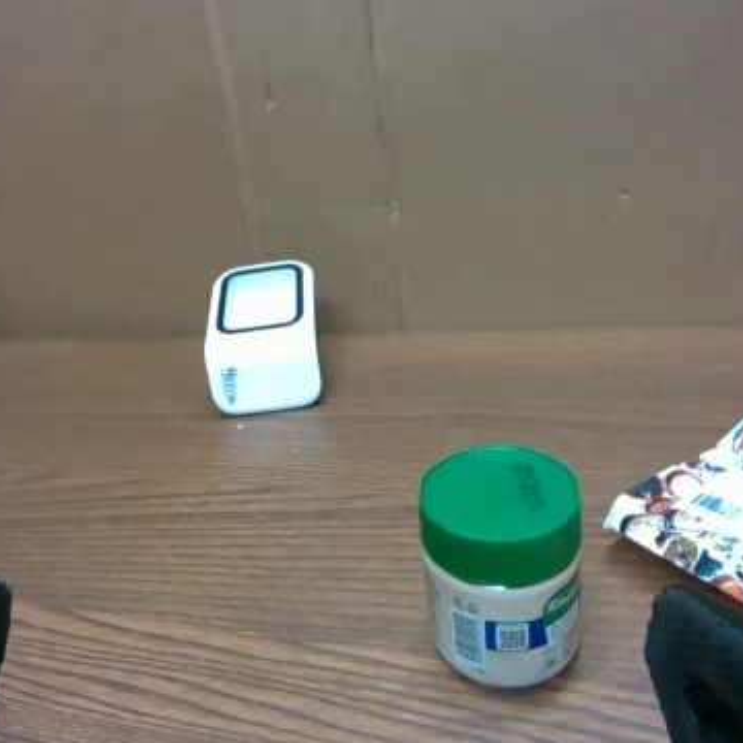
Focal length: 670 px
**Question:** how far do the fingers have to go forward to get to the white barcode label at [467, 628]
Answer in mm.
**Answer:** 133 millimetres.

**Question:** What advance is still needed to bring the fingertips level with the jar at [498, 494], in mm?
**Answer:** 156 millimetres.

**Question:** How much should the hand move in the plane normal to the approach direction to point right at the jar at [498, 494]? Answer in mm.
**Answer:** Right 68 millimetres, down 89 millimetres.

